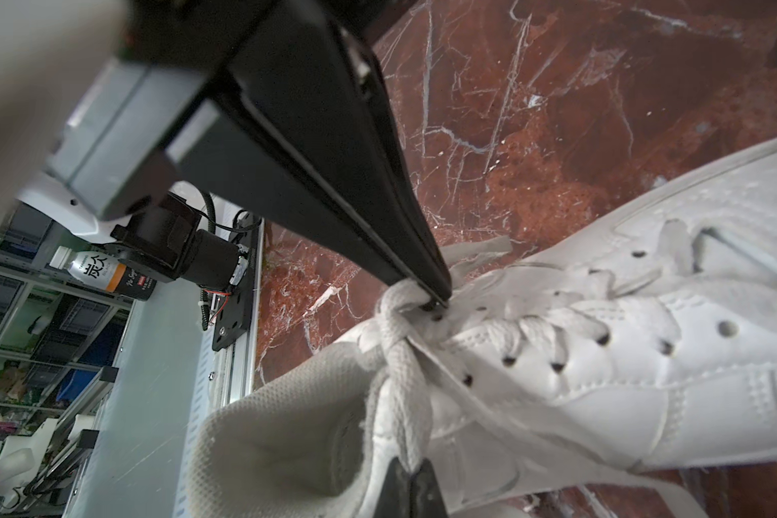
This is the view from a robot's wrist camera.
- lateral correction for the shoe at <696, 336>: right
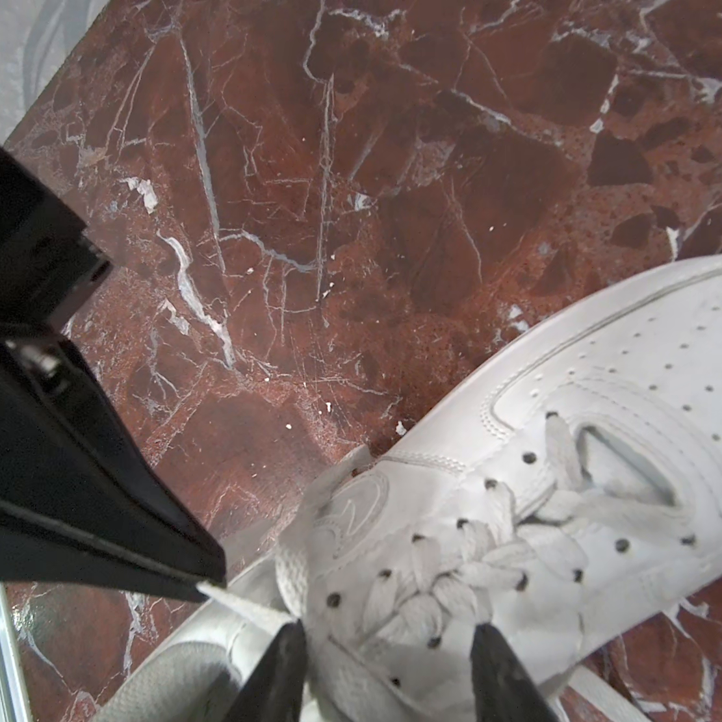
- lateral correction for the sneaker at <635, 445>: right
